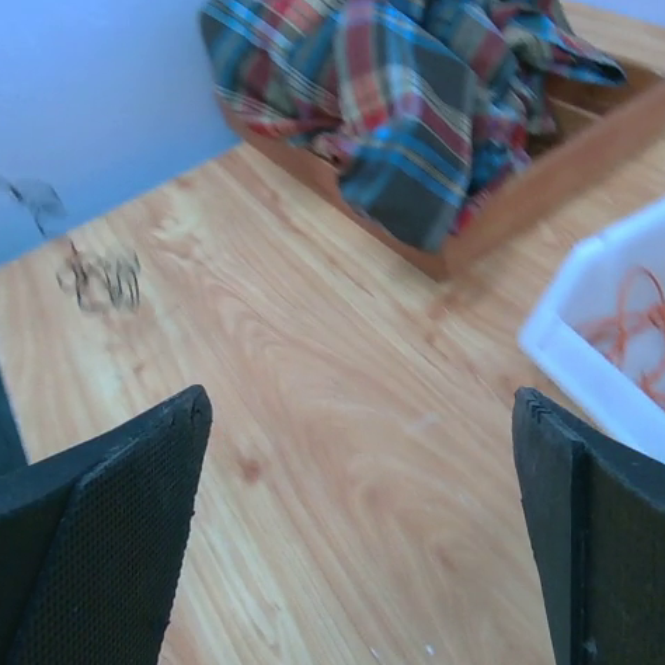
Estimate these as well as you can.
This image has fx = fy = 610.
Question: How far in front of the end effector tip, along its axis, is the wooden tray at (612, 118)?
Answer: 33.1 cm

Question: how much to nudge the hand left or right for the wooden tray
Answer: 17.5 cm right

